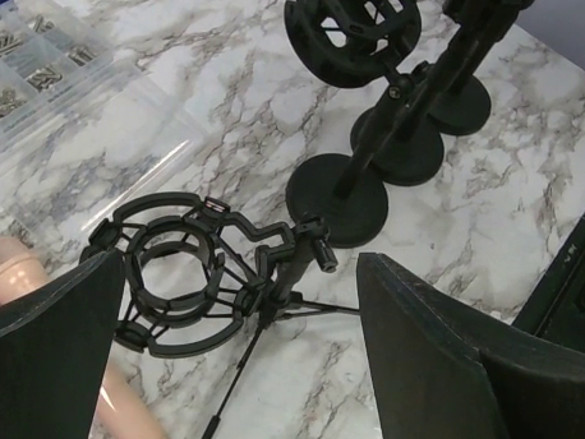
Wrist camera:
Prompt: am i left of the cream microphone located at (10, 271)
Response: No

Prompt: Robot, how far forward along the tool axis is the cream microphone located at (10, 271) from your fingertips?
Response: 133 millimetres

